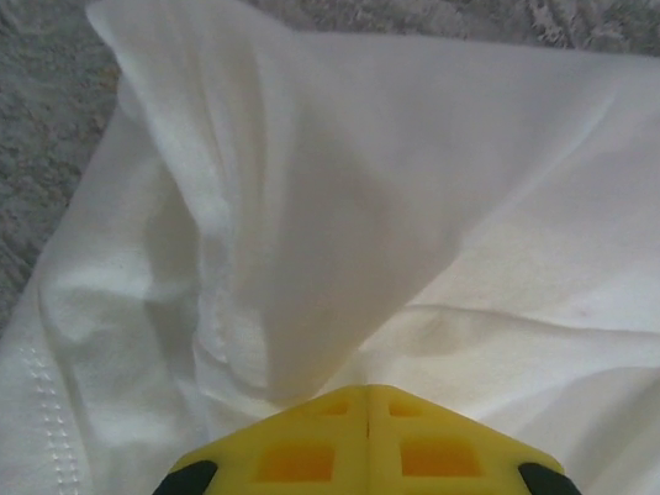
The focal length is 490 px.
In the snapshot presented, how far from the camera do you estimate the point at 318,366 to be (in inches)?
3.02

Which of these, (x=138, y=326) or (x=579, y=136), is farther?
(x=138, y=326)

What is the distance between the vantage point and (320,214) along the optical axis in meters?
0.069

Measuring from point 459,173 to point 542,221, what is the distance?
0.018 metres

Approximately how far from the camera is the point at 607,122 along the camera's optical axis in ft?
0.265

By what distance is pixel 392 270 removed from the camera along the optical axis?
0.069 m

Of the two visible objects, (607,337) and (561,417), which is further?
(561,417)

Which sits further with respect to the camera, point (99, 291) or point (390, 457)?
point (99, 291)

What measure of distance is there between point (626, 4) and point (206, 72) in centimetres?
10.6

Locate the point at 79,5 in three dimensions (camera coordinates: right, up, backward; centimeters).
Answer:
(-4.6, 4.4, -8.9)

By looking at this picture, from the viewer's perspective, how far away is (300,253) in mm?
70

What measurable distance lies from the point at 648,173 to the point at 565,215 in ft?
0.064

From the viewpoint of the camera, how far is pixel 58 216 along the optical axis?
3.81 inches

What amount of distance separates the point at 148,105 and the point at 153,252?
3.6 cm

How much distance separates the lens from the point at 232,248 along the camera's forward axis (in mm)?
71

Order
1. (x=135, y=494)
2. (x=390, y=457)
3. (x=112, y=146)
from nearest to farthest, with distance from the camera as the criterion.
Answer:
(x=390, y=457), (x=112, y=146), (x=135, y=494)

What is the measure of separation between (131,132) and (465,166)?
0.184ft

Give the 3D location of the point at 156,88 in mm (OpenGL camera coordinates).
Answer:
(-22, 20, -62)

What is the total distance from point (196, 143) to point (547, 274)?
0.199 feet

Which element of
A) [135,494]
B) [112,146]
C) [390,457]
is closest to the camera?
[390,457]

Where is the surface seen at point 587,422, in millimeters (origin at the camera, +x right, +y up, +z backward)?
(64, -44, -118)

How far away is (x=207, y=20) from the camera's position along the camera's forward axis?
2.48 inches

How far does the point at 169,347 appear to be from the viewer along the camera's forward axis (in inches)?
4.18
